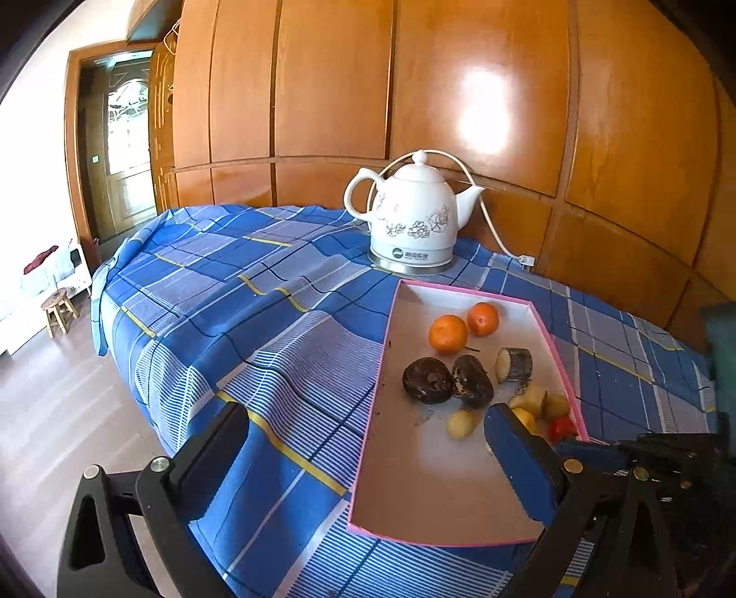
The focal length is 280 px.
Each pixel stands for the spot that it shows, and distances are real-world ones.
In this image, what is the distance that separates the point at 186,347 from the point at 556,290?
23.73 inches

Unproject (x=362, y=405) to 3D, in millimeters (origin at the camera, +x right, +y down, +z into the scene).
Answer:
(-3, 73, 238)

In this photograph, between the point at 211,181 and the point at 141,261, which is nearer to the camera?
the point at 141,261

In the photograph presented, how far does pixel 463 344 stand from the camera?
277 millimetres

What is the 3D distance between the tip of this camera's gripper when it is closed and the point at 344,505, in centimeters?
10.7

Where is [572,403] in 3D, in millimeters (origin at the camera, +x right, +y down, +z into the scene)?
(194, 77, 205)

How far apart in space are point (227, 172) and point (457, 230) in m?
0.867

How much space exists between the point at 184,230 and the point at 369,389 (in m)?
0.695

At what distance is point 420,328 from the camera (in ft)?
1.074

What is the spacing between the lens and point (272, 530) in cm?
15.2

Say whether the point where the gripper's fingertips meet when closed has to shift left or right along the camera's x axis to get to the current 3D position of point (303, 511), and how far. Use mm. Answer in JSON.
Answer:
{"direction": "left", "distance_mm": 45}

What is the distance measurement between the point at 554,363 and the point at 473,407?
0.113m

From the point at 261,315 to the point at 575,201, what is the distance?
588mm

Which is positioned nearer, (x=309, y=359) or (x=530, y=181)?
(x=309, y=359)

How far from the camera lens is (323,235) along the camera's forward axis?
1.732 ft

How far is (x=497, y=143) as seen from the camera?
1.424 ft

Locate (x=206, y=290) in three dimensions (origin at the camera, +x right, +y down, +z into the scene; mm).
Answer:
(-250, -48, 392)

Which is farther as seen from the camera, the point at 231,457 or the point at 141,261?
the point at 141,261

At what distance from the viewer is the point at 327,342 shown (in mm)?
299

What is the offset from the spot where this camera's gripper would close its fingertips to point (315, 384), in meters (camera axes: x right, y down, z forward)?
(-0.045, 0.023, 0.120)

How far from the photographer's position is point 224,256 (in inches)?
19.56

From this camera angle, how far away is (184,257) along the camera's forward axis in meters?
0.504

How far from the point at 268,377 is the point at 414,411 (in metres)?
0.132

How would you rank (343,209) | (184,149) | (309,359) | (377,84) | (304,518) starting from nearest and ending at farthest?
(304,518), (309,359), (377,84), (343,209), (184,149)

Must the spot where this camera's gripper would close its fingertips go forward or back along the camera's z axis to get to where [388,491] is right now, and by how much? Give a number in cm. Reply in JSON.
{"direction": "forward", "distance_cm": 4.3}

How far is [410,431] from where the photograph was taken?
0.709 feet

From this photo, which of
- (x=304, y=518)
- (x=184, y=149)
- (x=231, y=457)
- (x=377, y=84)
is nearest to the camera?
(x=231, y=457)
